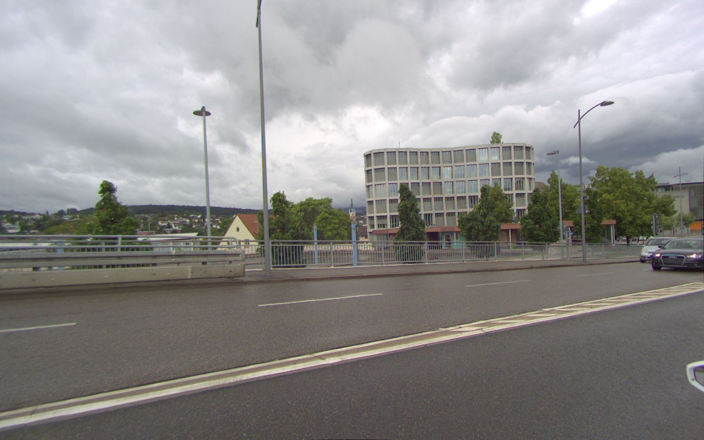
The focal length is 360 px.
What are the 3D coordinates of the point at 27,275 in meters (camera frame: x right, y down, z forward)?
(-7.26, 1.12, 8.00)

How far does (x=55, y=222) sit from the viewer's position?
51.3 metres

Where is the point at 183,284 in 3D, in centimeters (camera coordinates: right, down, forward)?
(-440, 154, 929)

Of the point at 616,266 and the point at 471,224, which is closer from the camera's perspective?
the point at 616,266

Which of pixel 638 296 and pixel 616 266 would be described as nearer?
pixel 638 296

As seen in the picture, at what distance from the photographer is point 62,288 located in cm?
815

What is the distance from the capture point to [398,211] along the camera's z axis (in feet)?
57.2

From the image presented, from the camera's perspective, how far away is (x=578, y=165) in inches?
828

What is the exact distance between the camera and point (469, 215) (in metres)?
20.1

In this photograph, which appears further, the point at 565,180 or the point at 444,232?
the point at 565,180

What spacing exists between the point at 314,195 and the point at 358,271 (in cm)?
4909

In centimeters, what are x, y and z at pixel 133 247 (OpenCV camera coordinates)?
(-671, 72, 1094)

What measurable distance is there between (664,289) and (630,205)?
51702 mm

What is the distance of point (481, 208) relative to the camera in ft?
67.2

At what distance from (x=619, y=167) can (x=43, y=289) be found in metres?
67.9

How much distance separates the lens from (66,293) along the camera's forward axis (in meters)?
8.12

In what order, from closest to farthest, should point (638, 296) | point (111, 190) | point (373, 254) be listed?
point (638, 296) → point (111, 190) → point (373, 254)

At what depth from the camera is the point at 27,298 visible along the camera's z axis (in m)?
7.75

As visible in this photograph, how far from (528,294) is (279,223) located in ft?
30.6

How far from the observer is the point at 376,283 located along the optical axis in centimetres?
995

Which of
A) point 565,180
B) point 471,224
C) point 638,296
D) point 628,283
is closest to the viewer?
point 638,296

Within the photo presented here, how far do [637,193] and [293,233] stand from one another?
181 feet

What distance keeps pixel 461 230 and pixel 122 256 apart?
54.6 feet
